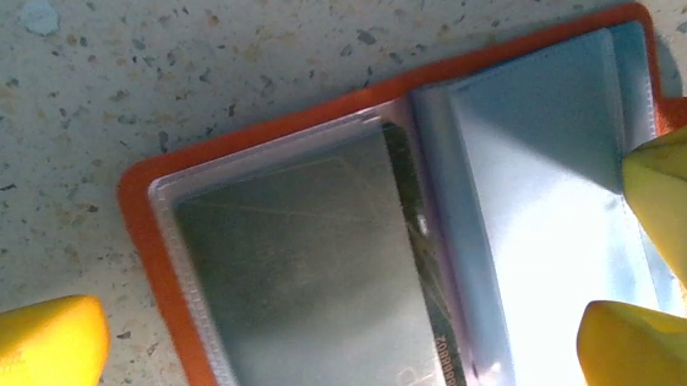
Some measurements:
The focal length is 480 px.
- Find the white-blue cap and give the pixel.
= no white-blue cap visible
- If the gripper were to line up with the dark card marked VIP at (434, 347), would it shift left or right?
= right
